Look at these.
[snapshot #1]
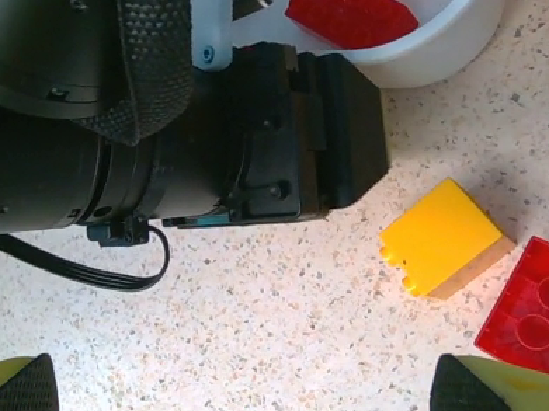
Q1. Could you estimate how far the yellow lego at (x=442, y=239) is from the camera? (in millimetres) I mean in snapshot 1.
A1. 223 millimeters.

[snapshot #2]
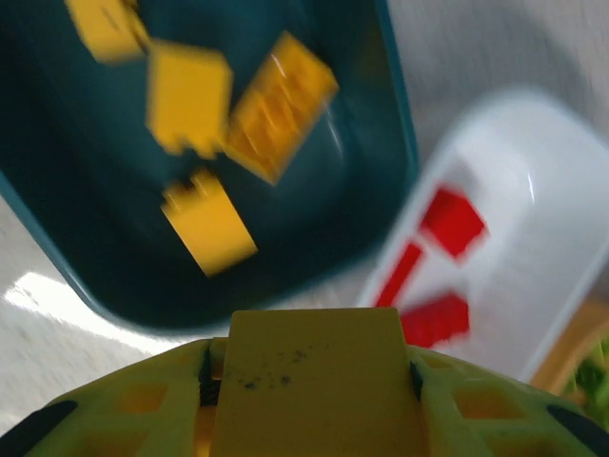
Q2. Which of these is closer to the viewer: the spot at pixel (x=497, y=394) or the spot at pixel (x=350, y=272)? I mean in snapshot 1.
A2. The spot at pixel (x=497, y=394).

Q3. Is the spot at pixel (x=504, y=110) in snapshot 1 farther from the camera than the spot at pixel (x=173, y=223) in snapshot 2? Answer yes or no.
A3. Yes.

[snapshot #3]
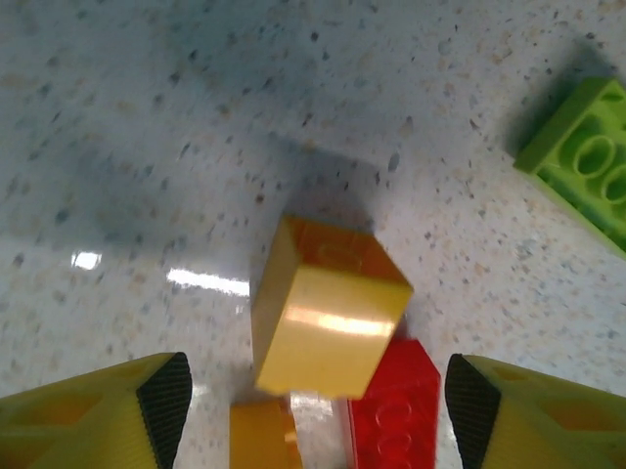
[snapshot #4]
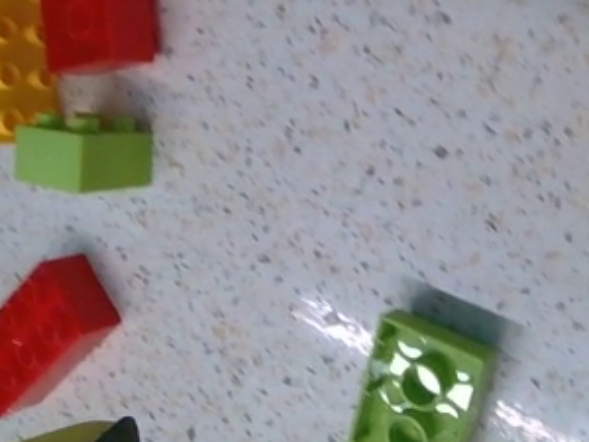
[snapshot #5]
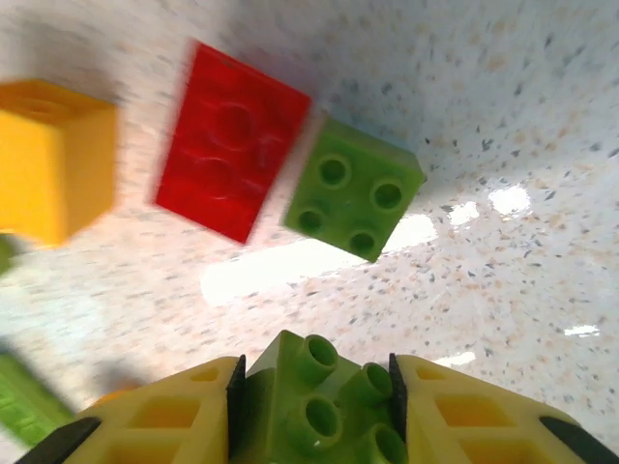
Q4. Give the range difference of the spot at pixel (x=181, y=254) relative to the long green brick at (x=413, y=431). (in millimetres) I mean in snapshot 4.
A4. 53 millimeters.

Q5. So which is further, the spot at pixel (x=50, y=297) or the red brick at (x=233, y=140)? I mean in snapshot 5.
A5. The spot at pixel (x=50, y=297).

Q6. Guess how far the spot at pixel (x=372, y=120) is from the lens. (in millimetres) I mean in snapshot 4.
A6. 221 millimeters.

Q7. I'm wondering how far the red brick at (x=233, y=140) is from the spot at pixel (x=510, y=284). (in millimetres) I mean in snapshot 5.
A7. 107 millimeters.

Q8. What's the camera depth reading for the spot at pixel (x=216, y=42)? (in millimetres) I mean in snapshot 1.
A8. 187 millimeters.

